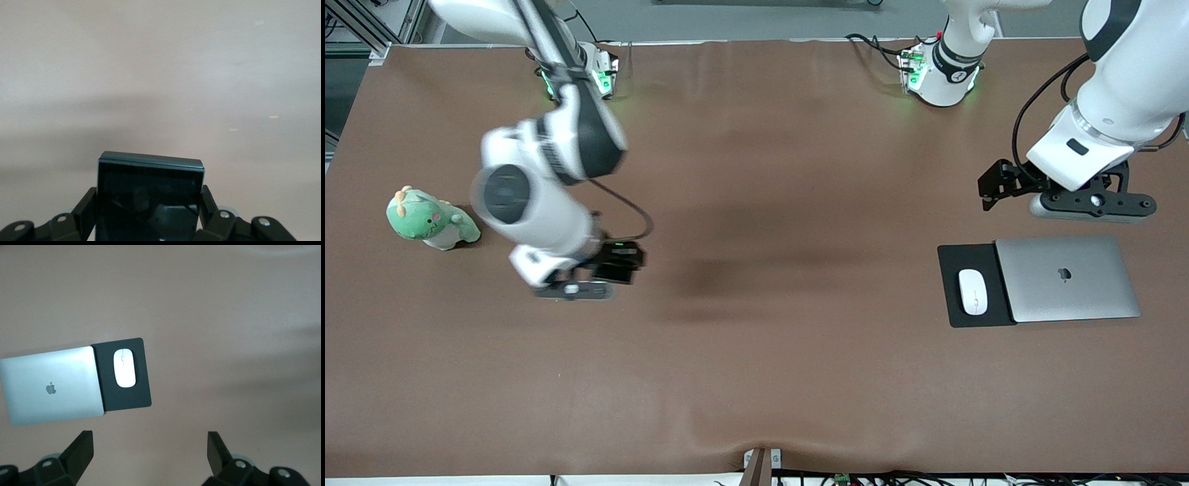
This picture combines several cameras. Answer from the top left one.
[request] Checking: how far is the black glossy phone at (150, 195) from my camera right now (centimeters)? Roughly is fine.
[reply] roughly 13 cm
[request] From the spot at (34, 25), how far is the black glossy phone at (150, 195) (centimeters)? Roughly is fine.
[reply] roughly 41 cm
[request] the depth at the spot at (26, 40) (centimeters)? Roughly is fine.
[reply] roughly 38 cm
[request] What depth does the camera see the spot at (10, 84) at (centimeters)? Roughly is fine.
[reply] roughly 39 cm
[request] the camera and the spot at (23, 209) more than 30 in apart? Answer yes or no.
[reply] no
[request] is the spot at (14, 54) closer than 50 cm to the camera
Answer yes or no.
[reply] yes
